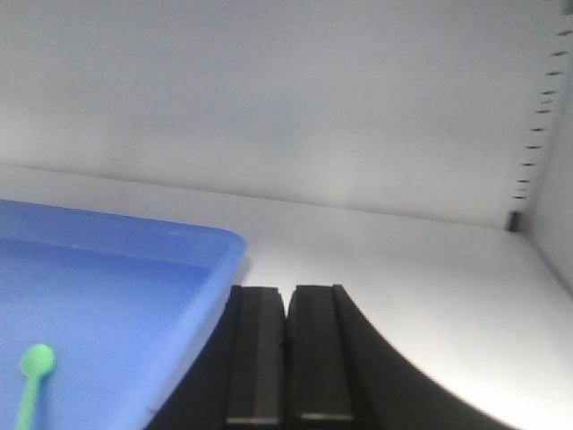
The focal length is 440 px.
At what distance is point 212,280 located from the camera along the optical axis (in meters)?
0.317

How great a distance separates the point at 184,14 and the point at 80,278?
1.094 feet

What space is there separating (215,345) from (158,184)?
548 mm

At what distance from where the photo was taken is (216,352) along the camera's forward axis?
0.297 feet

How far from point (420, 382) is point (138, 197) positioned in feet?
1.738

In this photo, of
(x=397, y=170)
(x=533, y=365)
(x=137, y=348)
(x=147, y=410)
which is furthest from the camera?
(x=397, y=170)

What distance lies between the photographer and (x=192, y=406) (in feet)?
0.232

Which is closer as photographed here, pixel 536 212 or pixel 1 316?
pixel 1 316

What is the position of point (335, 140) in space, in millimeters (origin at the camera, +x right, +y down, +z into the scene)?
(61, -74, 547)

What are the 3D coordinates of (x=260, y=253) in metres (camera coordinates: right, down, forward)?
(-0.026, 0.052, 0.431)

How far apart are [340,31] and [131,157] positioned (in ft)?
1.052

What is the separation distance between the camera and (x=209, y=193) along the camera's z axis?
0.590 m

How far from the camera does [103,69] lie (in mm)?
571

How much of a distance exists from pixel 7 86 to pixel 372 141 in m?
0.493

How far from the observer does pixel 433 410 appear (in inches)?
2.55

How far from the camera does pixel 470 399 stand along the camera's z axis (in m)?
0.273

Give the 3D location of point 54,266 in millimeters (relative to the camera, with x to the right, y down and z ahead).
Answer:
(-197, 56, 379)

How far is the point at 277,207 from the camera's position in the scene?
22.03 inches

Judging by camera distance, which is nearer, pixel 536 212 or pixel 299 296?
pixel 299 296

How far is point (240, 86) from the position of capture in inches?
21.53

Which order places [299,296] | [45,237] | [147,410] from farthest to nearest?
[45,237] > [147,410] > [299,296]

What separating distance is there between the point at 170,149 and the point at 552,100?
458 millimetres
